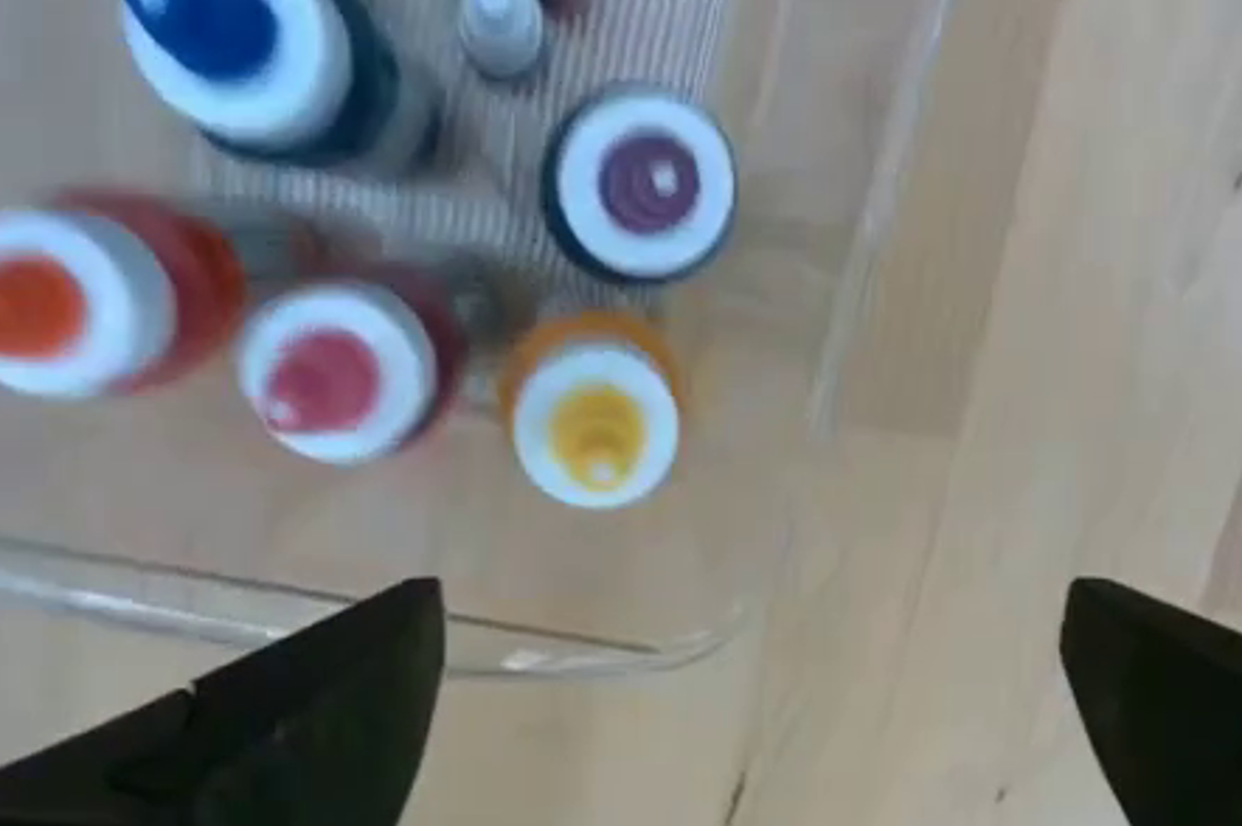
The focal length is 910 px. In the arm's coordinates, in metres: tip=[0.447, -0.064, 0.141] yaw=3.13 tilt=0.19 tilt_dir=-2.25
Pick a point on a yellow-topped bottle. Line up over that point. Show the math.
Yellow-topped bottle: at (594, 425)
Where the gripper would land: (658, 430)
Gap right in the picture: about -0.018 m
Gap up in the picture: about 0.014 m
Picture right, in the arm's axes = (cos(yaw), sin(yaw)) = (cos(3.13), sin(3.13)) = (-1.000, 0.012)
Picture up, in the arm's axes = (-sin(yaw), cos(yaw)) = (-0.012, -1.000)
Move = gap right * picture right + gap up * picture up = -0.018 * (-1.000, 0.012) + 0.014 * (-0.012, -1.000) = (0.018, -0.014) m
Goal = tip + move = (0.447, -0.064) + (0.018, -0.014) = (0.465, -0.078) m
Length of the move = sqrt(0.018^2 + (-0.014)^2) = 0.023 m
Lined up to begin with (within 0.02 m)? 0.023 >= 0.02, so no
